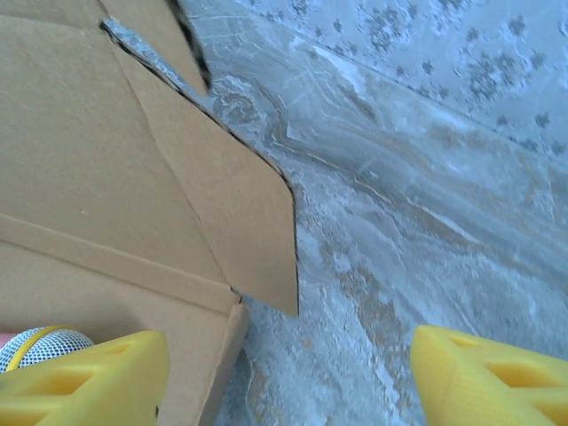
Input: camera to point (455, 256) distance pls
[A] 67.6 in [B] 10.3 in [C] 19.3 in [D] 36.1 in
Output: B
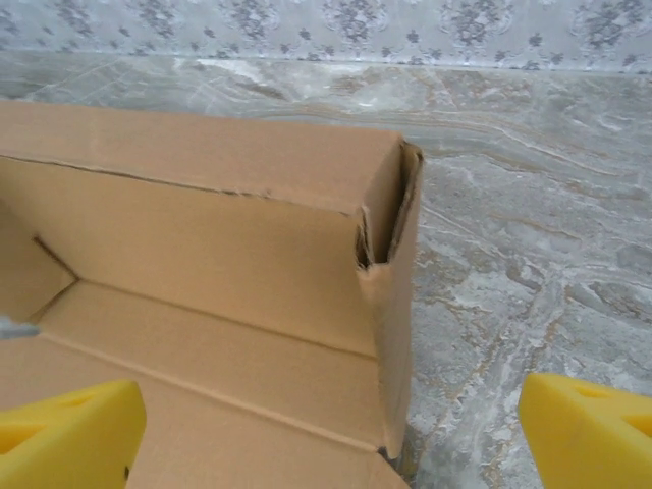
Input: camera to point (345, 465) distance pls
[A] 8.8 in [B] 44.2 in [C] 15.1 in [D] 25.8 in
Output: A
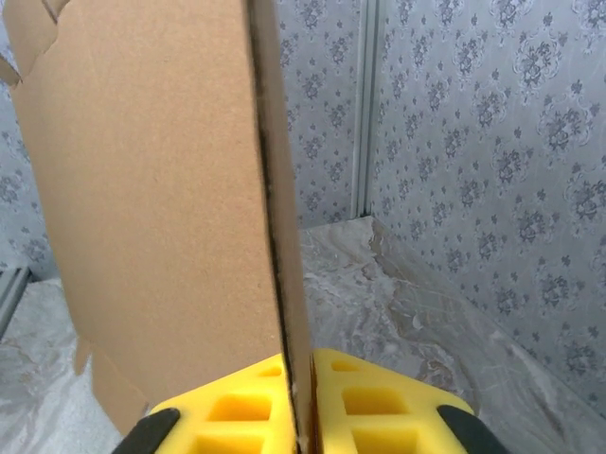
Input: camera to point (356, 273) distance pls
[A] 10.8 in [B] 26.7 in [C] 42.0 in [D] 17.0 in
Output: B
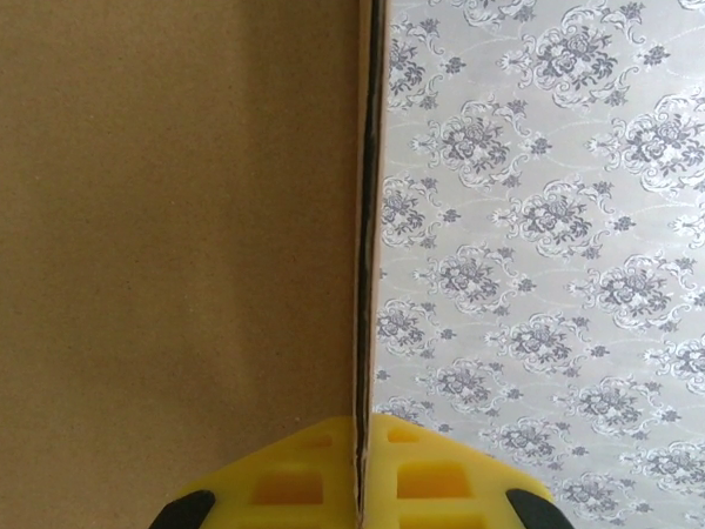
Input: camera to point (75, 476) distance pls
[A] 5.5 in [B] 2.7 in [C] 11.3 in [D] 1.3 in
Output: A
